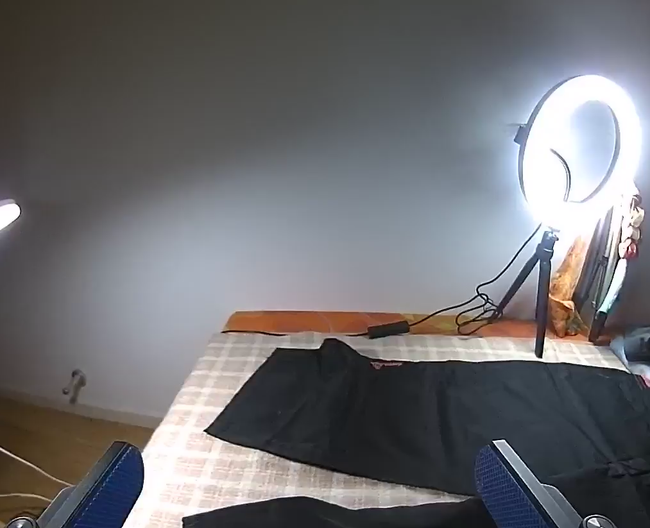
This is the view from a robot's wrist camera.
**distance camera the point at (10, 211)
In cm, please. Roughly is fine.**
It's 28 cm away.

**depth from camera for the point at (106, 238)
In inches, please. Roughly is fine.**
The point at (106, 238) sits about 27 in away.

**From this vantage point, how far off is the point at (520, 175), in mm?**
Around 519 mm.

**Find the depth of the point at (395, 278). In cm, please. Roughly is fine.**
It's 68 cm away.

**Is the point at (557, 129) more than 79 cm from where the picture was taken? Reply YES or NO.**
NO.

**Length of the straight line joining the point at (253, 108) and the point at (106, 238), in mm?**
The distance is about 373 mm.

